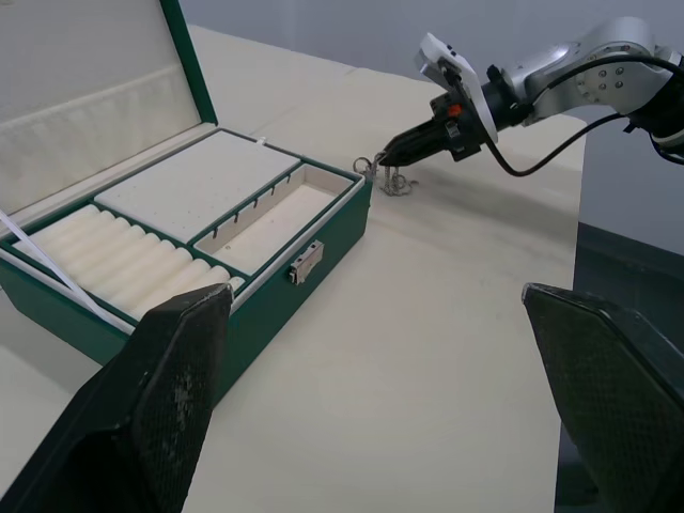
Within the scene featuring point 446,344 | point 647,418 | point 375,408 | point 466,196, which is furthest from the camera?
point 466,196

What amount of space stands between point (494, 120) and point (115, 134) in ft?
1.039

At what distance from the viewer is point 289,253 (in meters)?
0.274

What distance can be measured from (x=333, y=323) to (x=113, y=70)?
0.260 metres

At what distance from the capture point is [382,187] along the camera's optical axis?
450mm

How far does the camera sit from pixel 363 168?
47.8 centimetres

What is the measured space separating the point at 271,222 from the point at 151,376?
0.268 meters

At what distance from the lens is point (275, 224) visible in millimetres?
323

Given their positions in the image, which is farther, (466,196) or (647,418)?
(466,196)

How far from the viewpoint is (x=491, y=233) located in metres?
0.402

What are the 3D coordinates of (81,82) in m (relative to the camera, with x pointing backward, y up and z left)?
(-0.306, 0.126, 0.192)

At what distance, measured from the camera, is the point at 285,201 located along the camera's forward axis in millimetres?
351

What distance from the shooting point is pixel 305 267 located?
28.0cm

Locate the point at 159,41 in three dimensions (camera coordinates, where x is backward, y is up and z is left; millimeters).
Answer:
(-356, 182, 156)

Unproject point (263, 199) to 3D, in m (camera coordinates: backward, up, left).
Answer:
(-0.329, 0.043, 0.062)

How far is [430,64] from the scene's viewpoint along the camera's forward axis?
35.3 centimetres

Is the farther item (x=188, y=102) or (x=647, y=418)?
(x=188, y=102)

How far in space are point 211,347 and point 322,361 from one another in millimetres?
201

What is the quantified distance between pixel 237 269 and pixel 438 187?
0.895 ft

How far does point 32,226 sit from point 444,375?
288 millimetres

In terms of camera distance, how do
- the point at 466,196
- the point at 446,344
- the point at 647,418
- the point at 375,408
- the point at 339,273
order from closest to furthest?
the point at 647,418, the point at 375,408, the point at 446,344, the point at 339,273, the point at 466,196

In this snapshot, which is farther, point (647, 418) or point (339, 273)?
point (339, 273)

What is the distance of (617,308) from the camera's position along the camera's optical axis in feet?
0.233
